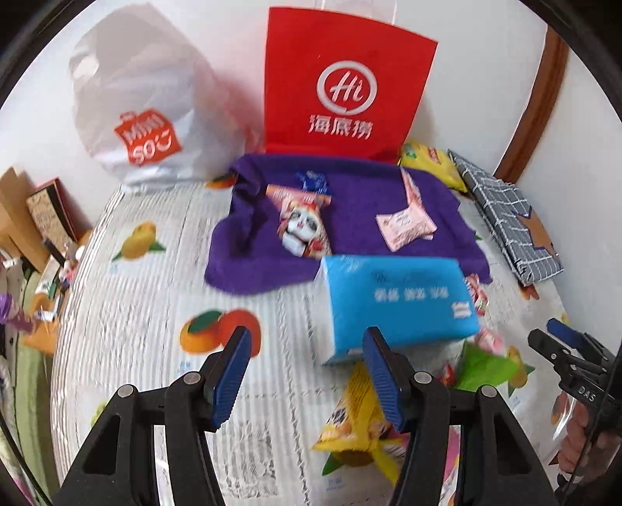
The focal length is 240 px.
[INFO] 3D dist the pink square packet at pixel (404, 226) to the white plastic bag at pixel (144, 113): 37.6 cm
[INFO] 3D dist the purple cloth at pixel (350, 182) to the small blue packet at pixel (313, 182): 7.5 cm
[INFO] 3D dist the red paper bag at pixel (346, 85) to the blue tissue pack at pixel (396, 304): 29.0 cm
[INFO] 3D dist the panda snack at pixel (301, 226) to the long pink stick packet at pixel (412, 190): 20.7 cm
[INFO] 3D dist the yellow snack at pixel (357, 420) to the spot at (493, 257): 35.8 cm
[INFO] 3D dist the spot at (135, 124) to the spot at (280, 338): 33.0 cm
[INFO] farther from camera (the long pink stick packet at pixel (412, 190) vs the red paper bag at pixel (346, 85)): The long pink stick packet
